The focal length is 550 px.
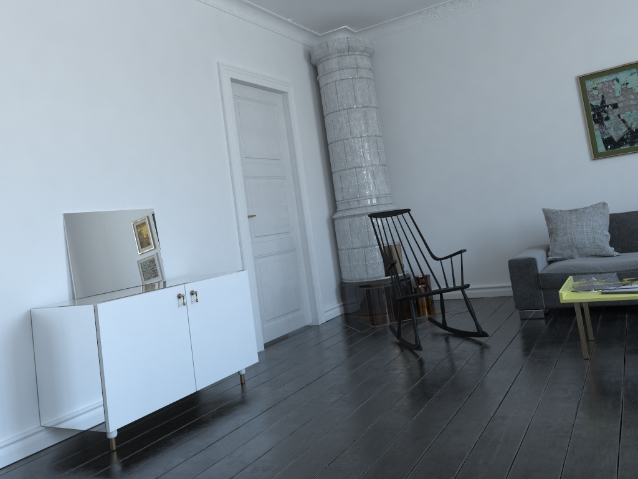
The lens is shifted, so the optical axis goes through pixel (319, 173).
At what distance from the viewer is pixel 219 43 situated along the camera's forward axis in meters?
4.80

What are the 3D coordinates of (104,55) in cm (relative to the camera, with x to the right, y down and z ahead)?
(-144, -80, 370)

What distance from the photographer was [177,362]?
3.07 metres

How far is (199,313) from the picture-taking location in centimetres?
328

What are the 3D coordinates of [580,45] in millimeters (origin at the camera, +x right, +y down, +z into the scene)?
(2493, -1228, 5234)

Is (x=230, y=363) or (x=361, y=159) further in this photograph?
(x=361, y=159)

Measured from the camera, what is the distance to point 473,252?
572 cm

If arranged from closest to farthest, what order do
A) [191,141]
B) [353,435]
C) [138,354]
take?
[353,435] < [138,354] < [191,141]

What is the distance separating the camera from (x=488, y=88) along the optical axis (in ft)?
18.6

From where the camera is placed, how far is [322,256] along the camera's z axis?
5718 millimetres

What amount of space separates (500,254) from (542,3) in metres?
2.53

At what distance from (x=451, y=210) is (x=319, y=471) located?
4.00 m

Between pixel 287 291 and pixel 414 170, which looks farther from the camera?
pixel 414 170

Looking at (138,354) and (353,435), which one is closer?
(353,435)

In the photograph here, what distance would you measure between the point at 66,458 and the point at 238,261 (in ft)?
6.68

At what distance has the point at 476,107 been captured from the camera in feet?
18.8

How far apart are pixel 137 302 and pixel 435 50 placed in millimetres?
4278

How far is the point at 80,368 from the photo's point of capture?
108 inches

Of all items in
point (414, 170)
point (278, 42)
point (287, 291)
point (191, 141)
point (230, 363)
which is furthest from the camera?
point (414, 170)

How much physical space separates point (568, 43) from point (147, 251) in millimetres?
4281

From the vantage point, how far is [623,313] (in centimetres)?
411

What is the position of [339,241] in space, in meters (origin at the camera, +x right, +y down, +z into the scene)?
(0.22, 0.71, 5.82)

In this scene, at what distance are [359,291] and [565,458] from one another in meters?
3.61
